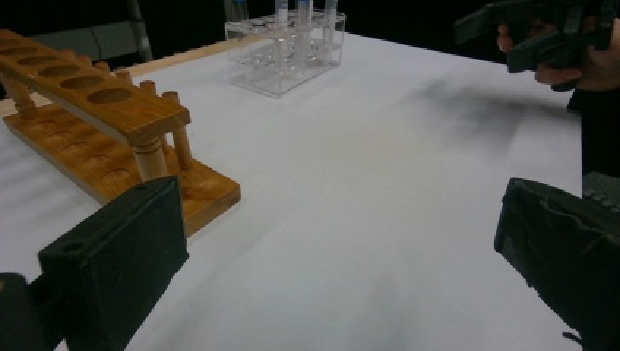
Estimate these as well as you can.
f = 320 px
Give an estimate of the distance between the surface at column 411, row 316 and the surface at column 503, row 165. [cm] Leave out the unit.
19.2
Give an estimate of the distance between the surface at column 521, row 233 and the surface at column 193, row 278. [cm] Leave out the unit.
16.6
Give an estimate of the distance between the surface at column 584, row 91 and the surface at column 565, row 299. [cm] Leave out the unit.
42.7
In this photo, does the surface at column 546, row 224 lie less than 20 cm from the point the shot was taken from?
yes
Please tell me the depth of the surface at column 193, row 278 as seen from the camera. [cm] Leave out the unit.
18.3
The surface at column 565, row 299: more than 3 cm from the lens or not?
yes
